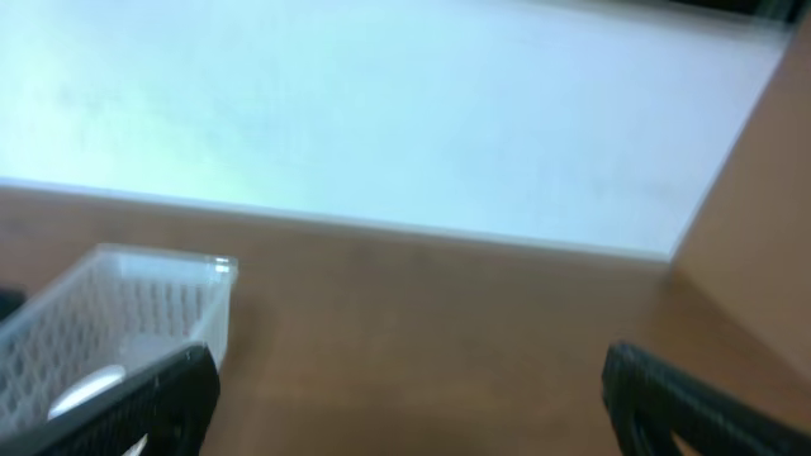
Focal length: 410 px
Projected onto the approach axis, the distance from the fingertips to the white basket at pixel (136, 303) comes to 233 mm.
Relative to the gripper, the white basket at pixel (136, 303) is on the left.
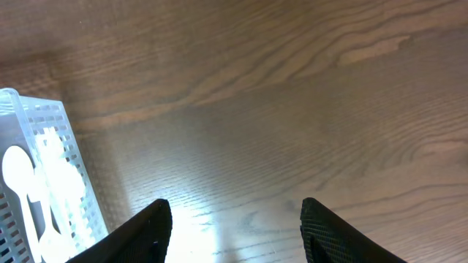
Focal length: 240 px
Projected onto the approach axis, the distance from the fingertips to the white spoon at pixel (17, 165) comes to 197 mm.
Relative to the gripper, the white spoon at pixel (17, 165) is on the left.
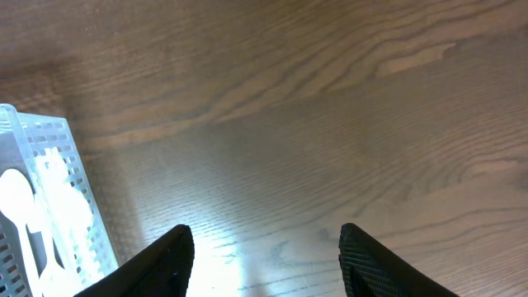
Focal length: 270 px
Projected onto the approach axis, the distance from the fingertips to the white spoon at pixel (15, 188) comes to 194 mm.
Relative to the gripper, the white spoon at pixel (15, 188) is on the left.
